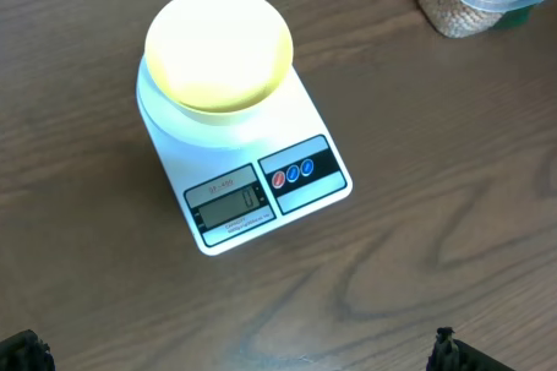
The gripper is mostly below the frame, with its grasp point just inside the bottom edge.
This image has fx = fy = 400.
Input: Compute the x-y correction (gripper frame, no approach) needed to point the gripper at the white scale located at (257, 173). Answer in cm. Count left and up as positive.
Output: (-1.3, -4.7)
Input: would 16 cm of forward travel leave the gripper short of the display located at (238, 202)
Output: yes
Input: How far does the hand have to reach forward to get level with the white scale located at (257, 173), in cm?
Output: 27.0
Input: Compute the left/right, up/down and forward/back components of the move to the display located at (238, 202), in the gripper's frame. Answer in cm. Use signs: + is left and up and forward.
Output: (0.4, -6.9, 25.3)
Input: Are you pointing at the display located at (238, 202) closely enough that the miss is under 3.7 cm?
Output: no
